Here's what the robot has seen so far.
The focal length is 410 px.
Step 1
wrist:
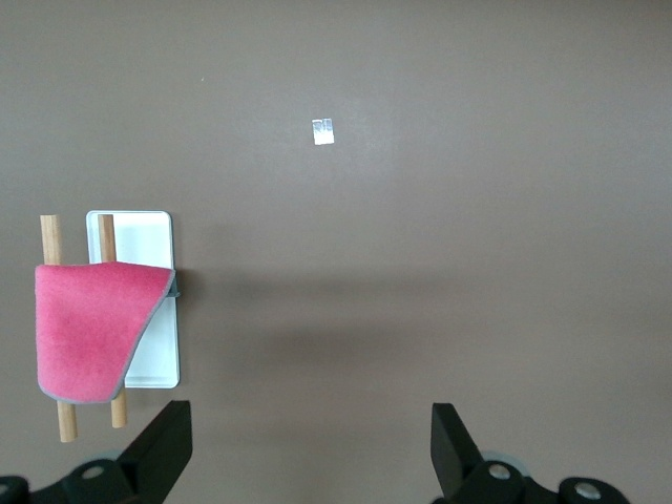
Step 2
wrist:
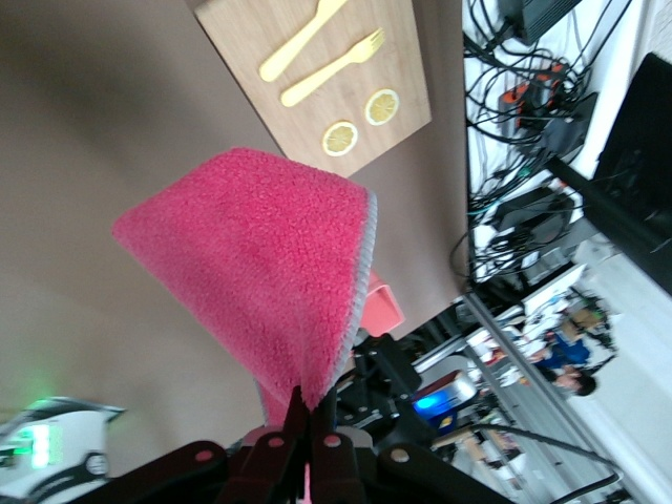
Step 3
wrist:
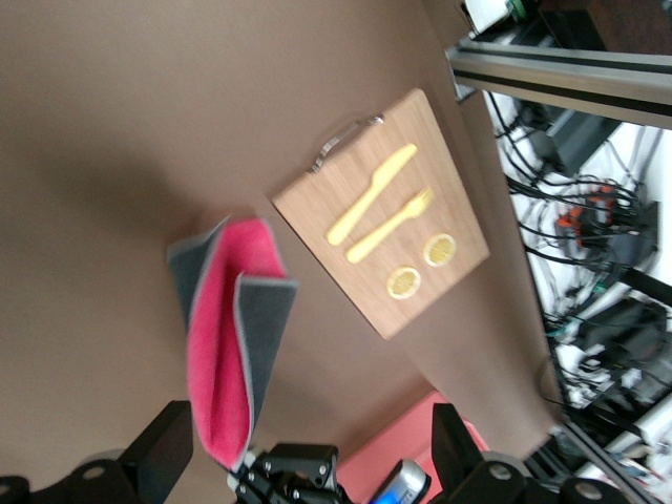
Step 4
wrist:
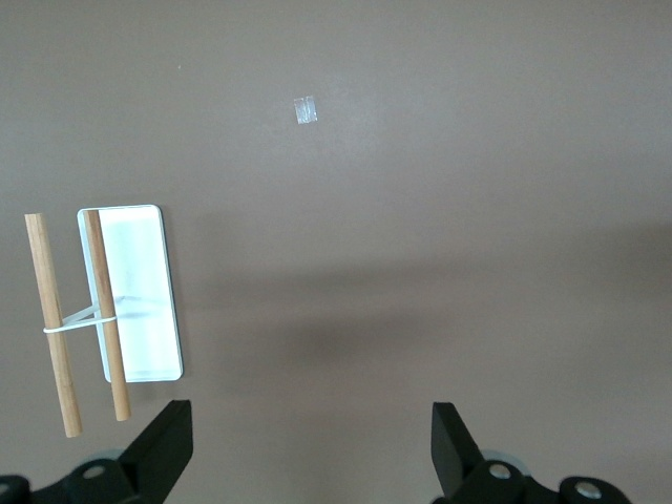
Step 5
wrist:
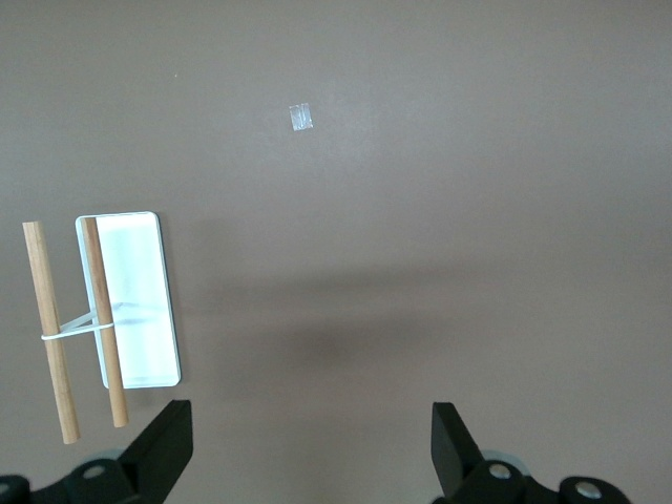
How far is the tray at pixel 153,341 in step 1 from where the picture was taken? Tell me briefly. Roughly 554 mm.
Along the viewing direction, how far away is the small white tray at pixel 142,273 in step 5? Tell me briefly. Estimated at 545 mm.
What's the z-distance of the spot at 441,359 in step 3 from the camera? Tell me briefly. Close to 754 mm.
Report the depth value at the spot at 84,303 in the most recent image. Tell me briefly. Depth: 555 mm.
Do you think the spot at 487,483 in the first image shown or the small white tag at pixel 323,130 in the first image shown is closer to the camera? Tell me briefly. Closer: the spot at 487,483 in the first image shown
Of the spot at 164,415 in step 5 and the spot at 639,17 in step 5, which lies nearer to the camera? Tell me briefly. Going with the spot at 164,415 in step 5.
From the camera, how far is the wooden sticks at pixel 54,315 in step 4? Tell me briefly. Looks like 411 mm.
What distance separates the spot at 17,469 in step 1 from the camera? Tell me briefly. About 584 mm from the camera.
